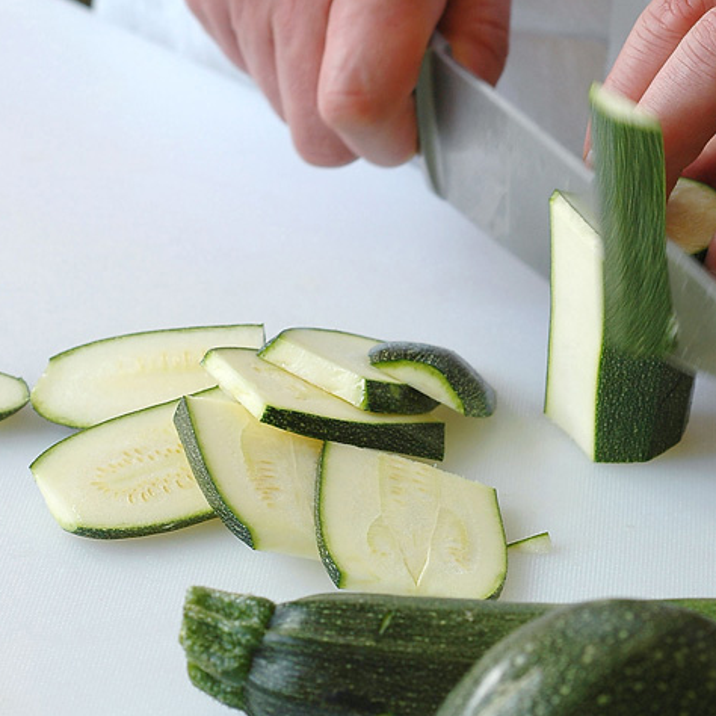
Input: which one is more distant the zucchini slice at pixel 617,299 or the chef's knife
Output: The chef's knife
Input: depth of the spot at 523,446
Output: 485 millimeters
Input: How far does the spot at 438,316 lie from the point of view of this shot?
Output: 540 millimeters
Input: Tell me how far into the scene the spot at 171,290 sits, measured from the camera.
Output: 543 millimeters
Input: What distance separates the spot at 171,290 from the chef's knife at pixel 520,197?
Output: 105 millimeters
